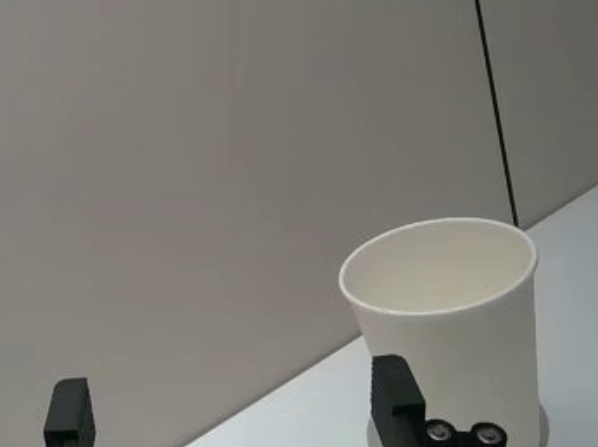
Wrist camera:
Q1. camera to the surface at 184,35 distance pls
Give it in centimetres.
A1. 36.6 centimetres.

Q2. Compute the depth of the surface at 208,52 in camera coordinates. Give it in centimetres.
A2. Roughly 37.7 centimetres from the viewpoint.

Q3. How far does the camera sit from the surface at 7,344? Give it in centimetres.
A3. Depth: 35.1 centimetres.

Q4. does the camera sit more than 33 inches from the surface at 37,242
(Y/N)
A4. N

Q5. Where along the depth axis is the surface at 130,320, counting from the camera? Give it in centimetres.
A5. Roughly 38.9 centimetres.

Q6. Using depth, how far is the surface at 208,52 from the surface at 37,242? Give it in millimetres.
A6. Looks like 141 millimetres.

